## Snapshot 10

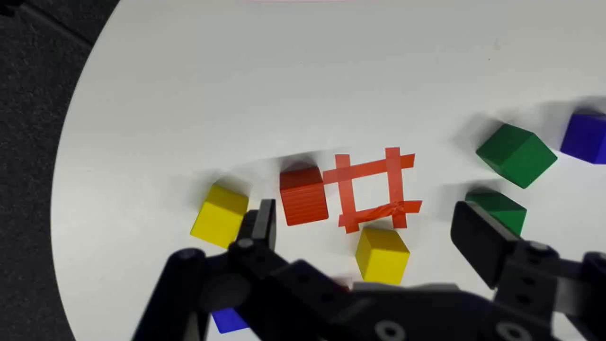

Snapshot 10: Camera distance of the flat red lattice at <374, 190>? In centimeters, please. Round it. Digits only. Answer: 42
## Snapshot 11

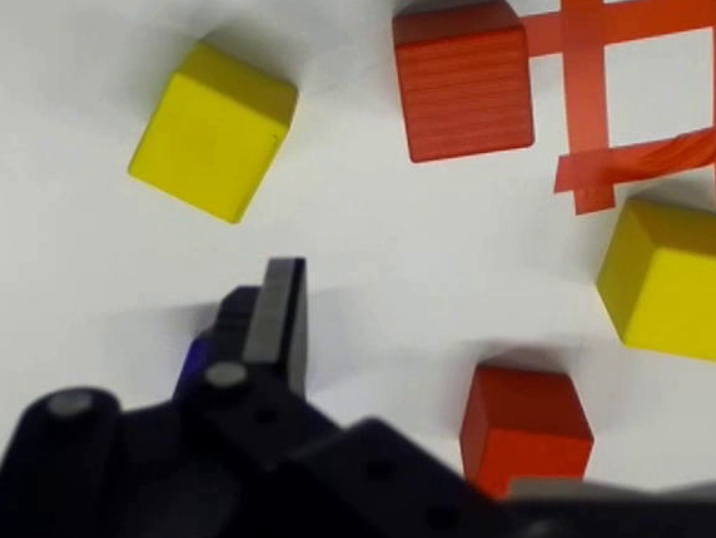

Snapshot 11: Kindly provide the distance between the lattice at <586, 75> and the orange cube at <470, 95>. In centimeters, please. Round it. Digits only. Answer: 8
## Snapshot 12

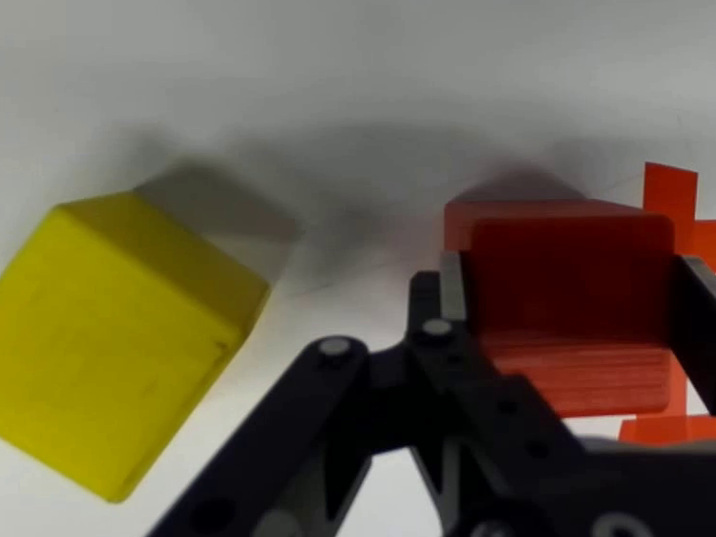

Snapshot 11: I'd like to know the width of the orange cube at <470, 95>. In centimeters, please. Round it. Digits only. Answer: 5
